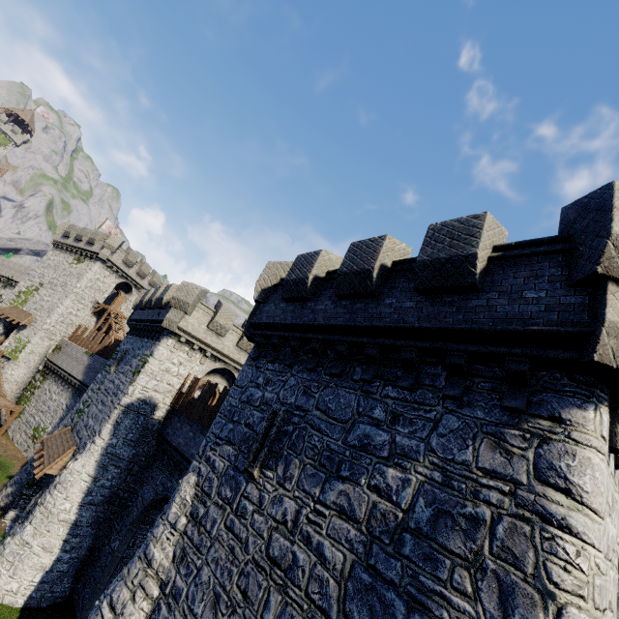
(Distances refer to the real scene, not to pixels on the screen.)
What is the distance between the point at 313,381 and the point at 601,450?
228 inches

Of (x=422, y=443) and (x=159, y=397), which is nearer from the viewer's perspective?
(x=422, y=443)

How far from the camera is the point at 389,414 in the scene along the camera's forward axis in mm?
6570

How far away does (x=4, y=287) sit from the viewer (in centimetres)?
4388

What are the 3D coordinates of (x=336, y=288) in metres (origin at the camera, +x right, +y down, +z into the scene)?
(0.77, -0.60, 8.93)

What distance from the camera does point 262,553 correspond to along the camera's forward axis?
666 cm

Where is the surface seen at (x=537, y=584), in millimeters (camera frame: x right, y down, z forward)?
(2898, 3501, 3938)

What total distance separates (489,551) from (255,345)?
8835mm

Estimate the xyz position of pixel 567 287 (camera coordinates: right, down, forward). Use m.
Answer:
(4.35, -0.37, 5.22)

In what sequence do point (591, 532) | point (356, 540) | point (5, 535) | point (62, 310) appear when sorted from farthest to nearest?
point (62, 310)
point (5, 535)
point (356, 540)
point (591, 532)

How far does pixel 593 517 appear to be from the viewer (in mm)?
4102

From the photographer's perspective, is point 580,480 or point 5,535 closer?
point 580,480

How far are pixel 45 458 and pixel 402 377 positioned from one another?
22036 mm

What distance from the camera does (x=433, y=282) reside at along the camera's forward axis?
6.74 meters

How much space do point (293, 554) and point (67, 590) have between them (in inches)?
689

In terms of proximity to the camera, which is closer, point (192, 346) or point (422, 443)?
point (422, 443)

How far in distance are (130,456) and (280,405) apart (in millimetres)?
14218

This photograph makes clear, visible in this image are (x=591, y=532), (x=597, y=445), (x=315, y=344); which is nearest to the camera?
(x=591, y=532)

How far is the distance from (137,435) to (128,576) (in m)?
11.0

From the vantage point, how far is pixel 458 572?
14.7 feet

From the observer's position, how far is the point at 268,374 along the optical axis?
10125 mm

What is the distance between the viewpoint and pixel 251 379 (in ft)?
34.7

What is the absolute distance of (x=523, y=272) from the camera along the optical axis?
231 inches
